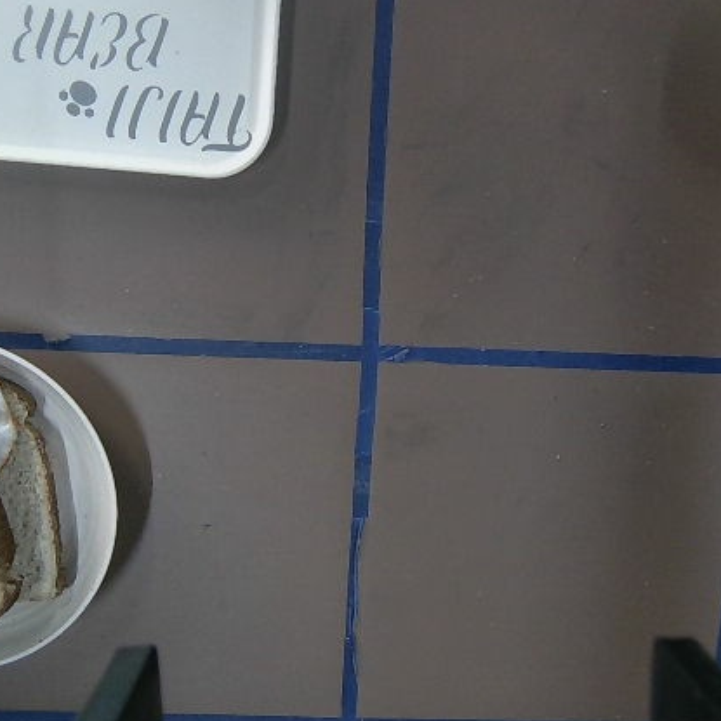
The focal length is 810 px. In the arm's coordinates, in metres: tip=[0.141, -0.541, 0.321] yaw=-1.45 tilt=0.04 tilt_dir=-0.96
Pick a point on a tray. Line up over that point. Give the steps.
Tray: pixel (103, 59)
Spot straight below the gripper: (343, 415)
Error right in the image ≈ -0.128 m
Error up in the image ≈ 0.203 m
Image right, in the arm's axes = (cos(yaw), sin(yaw)) = (cos(-1.45), sin(-1.45)) = (0.121, -0.993)
Image up, in the arm's axes = (-sin(yaw), cos(yaw)) = (0.993, 0.121)
Move = error right * image right + error up * image up = -0.128 * (0.121, -0.993) + 0.203 * (0.993, 0.121) = (0.186, 0.152) m
New position = tip + move = (0.141, -0.541) + (0.186, 0.152) = (0.327, -0.389) m
Distance to move = sqrt(0.186^2 + 0.152^2) = 0.240 m
Lined up already (within 0.02 m)? 0.240 >= 0.02, so no
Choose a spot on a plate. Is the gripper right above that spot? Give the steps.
Plate: pixel (26, 628)
Spot straight below the gripper: (343, 415)
Error right in the image ≈ -0.195 m
Error up in the image ≈ -0.125 m
Image right, in the arm's axes = (cos(yaw), sin(yaw)) = (cos(-1.45), sin(-1.45)) = (0.121, -0.993)
Image up, in the arm's axes = (-sin(yaw), cos(yaw)) = (0.993, 0.121)
Move = error right * image right + error up * image up = -0.195 * (0.121, -0.993) + (-0.125) * (0.993, 0.121) = (-0.148, 0.179) m
New position = tip + move = (0.141, -0.541) + (-0.148, 0.179) = (-0.007, -0.362) m
Distance to move = sqrt((-0.148)^2 + 0.179^2) = 0.232 m
Lined up (within 0.02 m)? 0.232 >= 0.02, so no
